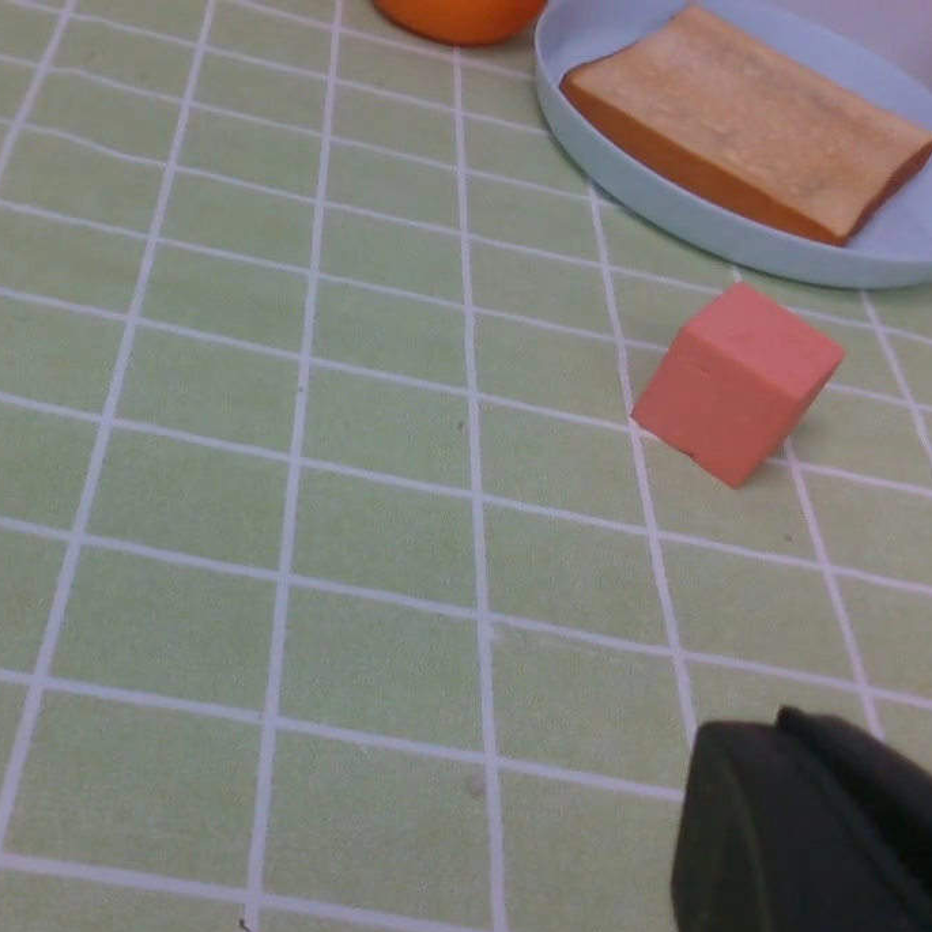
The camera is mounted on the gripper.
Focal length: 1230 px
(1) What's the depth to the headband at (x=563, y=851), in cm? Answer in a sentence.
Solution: I can't spot any headband.
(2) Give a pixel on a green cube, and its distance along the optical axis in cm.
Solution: No green cube in view, so I can't say.
